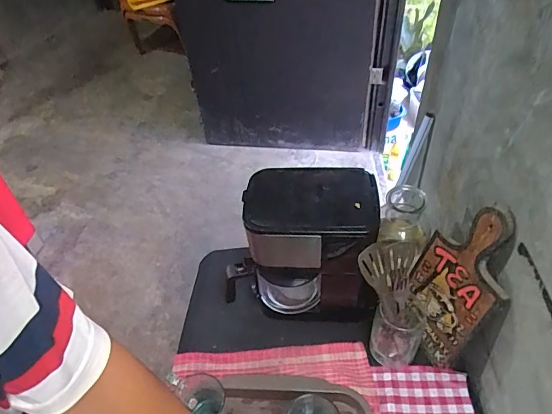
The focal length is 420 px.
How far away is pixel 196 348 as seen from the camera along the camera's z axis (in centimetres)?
74.7

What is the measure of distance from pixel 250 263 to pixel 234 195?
133.7cm

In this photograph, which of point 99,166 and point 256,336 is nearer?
point 256,336

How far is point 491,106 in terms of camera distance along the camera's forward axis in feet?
2.10

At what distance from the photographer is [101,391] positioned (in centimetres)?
34.4

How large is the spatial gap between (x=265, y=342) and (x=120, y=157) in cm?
178.1

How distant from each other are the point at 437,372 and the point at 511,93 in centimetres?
44.1

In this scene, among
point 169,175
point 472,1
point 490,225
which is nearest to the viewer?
point 490,225

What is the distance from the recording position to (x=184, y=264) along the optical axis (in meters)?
1.79

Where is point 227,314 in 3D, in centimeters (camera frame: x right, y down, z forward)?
(-9.0, 19.9, 78.0)

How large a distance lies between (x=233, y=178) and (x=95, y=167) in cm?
76.3

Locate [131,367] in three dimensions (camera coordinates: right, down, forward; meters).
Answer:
(-0.123, 0.137, 0.360)

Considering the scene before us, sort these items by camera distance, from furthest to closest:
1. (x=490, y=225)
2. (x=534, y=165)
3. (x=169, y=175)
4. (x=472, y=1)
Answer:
(x=169, y=175) > (x=472, y=1) > (x=490, y=225) > (x=534, y=165)

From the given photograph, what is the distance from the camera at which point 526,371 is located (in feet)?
1.79

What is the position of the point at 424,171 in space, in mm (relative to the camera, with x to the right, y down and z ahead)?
(331, -80, 943)

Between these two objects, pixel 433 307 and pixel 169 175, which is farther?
pixel 169 175

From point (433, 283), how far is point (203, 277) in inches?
17.17

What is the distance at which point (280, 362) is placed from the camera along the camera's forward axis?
71.9 centimetres

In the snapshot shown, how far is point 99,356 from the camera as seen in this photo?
34.1 cm

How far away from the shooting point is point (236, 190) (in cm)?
202.6

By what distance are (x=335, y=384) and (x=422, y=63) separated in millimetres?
2437

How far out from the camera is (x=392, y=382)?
0.69 metres

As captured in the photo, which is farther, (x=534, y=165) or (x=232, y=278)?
(x=232, y=278)
